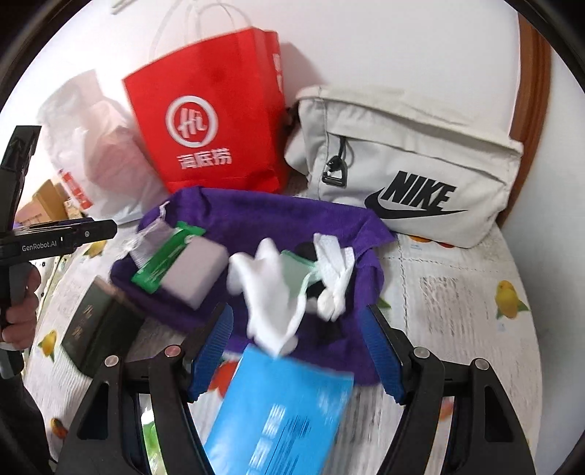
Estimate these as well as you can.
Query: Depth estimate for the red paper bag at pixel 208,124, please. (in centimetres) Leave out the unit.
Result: 26.4
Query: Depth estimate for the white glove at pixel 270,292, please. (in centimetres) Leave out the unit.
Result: 18.1
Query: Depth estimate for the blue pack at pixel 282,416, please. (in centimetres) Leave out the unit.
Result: 12.2
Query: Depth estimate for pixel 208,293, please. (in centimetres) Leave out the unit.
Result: 25.3
